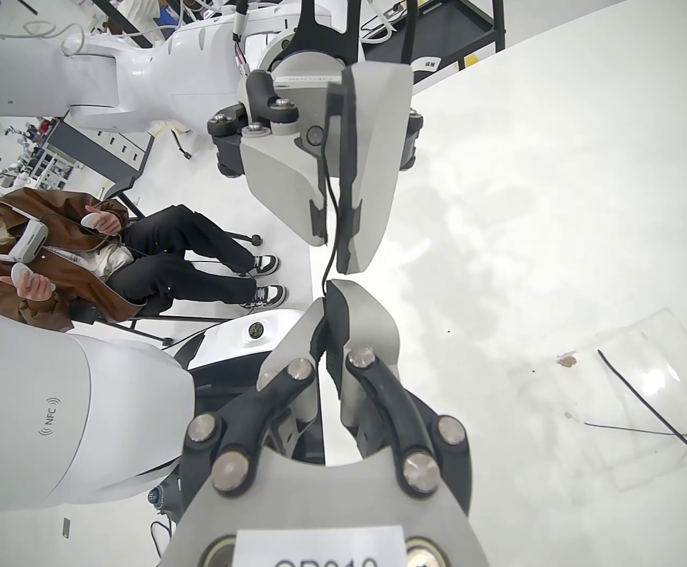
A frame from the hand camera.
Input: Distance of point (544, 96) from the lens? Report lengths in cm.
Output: Around 28.3cm.
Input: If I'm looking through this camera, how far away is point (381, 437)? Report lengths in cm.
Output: The depth is 7.3cm.
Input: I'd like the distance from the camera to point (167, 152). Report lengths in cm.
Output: I'd say 242.8cm.
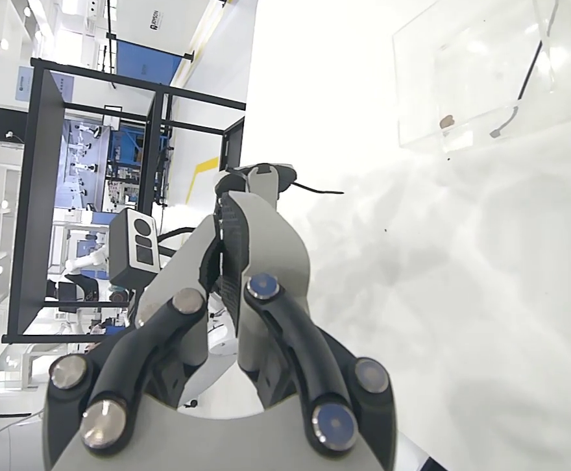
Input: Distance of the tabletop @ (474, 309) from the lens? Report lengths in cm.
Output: Around 23.8cm.
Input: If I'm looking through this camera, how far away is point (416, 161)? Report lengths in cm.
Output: The depth is 27.9cm.
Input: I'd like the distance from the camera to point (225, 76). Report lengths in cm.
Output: I'd say 260.1cm.
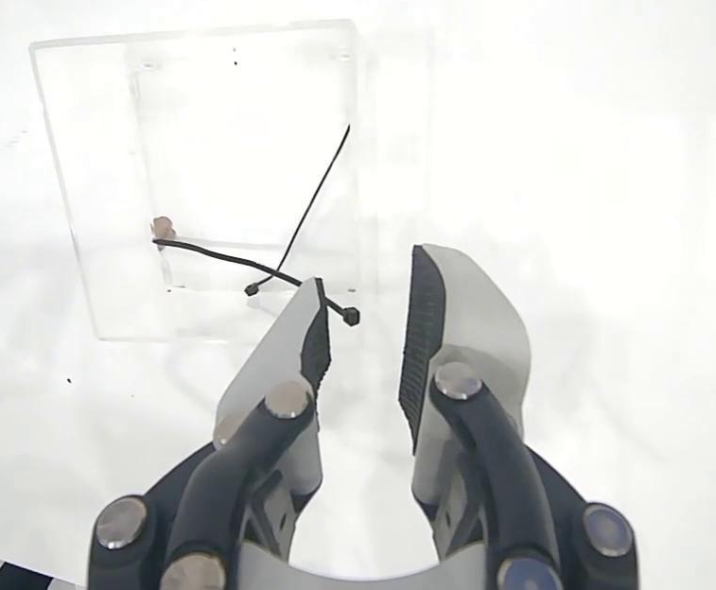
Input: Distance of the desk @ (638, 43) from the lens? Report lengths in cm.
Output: Around 13.7cm.
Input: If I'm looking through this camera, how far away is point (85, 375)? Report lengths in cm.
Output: The depth is 21.7cm.
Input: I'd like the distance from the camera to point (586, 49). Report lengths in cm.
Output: I'd say 14.0cm.
